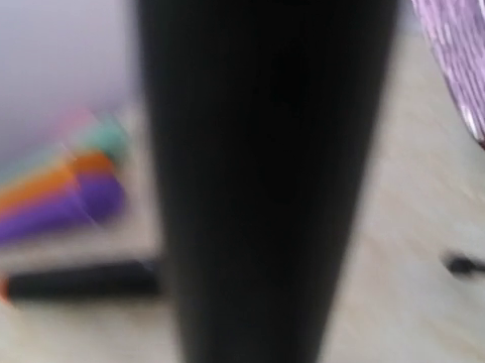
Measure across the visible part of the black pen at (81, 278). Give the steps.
Real size ≈ 3.0 cm
Edge pixels: (81, 265), (83, 300)
Size in the image = √((83 - 81)² + (300 - 265)²) = 35 px
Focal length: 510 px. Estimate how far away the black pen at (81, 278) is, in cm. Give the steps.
Depth = focal length × real size / size in the image = 510 × 3.0 / 35 = 43.7 cm
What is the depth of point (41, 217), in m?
0.502
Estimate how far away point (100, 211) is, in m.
0.491
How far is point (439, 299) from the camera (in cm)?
32.5
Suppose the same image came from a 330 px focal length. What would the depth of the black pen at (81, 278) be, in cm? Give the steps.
Depth = focal length × real size / size in the image = 330 × 3.0 / 35 = 28.3 cm
